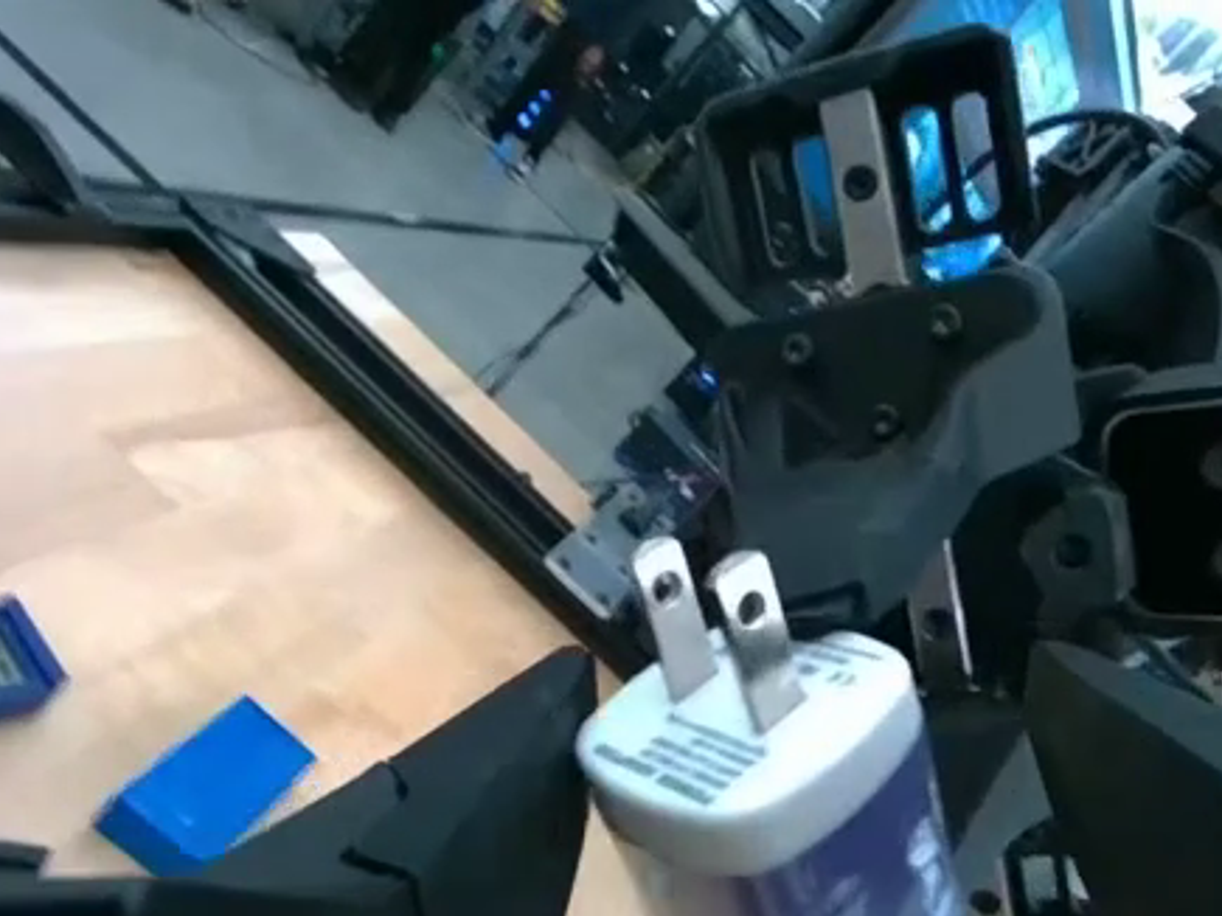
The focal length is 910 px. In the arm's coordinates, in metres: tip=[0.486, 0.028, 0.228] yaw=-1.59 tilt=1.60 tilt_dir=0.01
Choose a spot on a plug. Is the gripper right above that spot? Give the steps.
Plug: pixel (762, 774)
Spot straight below the gripper: (810, 674)
Error right in the image ≈ -0.007 m
Error up in the image ≈ -0.027 m
Image right, in the arm's axes = (cos(yaw), sin(yaw)) = (cos(-1.59), sin(-1.59)) = (-0.019, -1.000)
Image up, in the arm's axes = (-sin(yaw), cos(yaw)) = (1.000, -0.019)
Move = error right × image right + error up × image up = -0.007 × (-0.019, -1.000) + (-0.027) × (1.000, -0.019) = (-0.027, 0.008) m
Target = tip + move = (0.486, 0.028) + (-0.027, 0.008) = (0.459, 0.036) m
Distance to move = √((-0.027)² + 0.008²) = 0.028 m
Lined up (within 0.02 m)? 0.028 ≥ 0.02, so no
